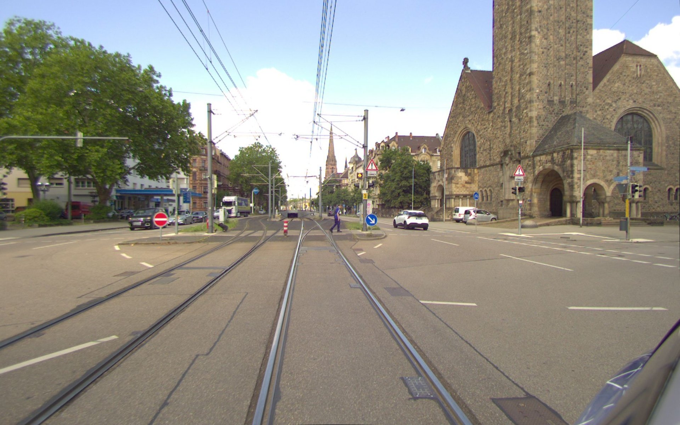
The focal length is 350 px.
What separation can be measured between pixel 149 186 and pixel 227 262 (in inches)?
3169

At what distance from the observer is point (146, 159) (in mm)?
42160

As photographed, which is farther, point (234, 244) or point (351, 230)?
point (351, 230)

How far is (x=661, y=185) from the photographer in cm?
3962

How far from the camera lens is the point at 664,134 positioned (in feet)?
131

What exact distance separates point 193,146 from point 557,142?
136 ft

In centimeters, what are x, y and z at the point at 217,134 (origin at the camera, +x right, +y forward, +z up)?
(-681, 2041, 415)

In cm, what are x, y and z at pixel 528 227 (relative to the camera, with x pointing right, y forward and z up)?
(1571, 2857, -149)

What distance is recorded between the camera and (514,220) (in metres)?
35.5

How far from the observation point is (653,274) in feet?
27.3

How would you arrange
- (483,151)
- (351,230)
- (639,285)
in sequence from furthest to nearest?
(483,151)
(351,230)
(639,285)

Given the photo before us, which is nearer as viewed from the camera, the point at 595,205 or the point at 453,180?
the point at 595,205

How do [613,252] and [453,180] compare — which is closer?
[613,252]

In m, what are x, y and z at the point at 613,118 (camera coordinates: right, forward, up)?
(30.74, 38.87, 9.60)

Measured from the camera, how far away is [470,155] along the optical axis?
49806 millimetres

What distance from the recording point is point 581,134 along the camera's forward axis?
103 ft

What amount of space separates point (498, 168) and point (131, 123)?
47.1 meters

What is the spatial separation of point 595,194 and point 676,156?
41.9ft

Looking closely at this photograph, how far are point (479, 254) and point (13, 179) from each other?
75791 millimetres

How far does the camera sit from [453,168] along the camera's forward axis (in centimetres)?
4565

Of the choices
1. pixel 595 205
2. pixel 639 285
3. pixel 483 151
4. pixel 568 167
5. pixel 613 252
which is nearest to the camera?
pixel 639 285

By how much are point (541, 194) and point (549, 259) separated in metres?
29.3

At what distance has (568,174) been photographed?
31.3 metres
